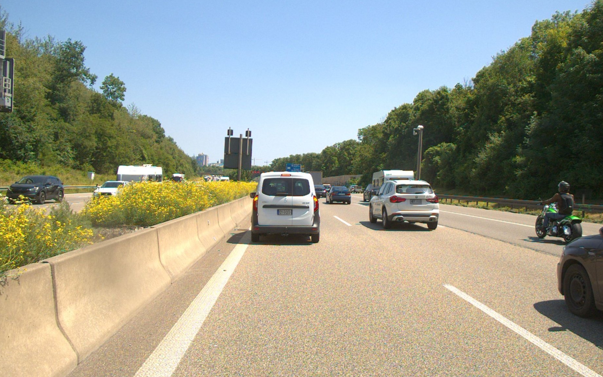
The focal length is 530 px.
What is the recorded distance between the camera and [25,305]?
3771mm

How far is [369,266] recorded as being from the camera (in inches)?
389

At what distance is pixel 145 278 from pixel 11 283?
10.6 feet

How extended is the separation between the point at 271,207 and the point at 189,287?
17.6 ft

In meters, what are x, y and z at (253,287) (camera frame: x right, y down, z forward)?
(-0.72, 1.40, 7.79)

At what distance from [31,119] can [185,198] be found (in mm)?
64510

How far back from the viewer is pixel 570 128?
42.1 metres

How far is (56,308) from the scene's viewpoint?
14.0 feet

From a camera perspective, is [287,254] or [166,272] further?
[287,254]

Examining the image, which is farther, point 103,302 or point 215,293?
point 215,293

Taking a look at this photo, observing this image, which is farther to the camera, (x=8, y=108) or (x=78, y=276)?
(x=8, y=108)

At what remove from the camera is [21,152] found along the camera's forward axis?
6359cm

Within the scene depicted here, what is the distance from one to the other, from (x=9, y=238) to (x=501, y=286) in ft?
22.6

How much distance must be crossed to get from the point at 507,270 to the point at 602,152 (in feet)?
104

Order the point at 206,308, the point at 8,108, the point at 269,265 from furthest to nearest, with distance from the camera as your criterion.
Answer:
the point at 8,108, the point at 269,265, the point at 206,308

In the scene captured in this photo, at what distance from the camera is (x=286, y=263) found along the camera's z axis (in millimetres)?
10148

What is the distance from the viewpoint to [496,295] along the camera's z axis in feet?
24.2

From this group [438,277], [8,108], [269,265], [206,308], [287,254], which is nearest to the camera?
[206,308]

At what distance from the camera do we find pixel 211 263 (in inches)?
391

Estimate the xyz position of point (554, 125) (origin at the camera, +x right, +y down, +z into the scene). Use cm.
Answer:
(2025, -480, 4189)

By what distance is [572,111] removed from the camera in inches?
1542

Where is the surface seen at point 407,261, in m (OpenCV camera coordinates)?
(2.14, 1.40, 10.59)

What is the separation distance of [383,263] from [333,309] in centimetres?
395
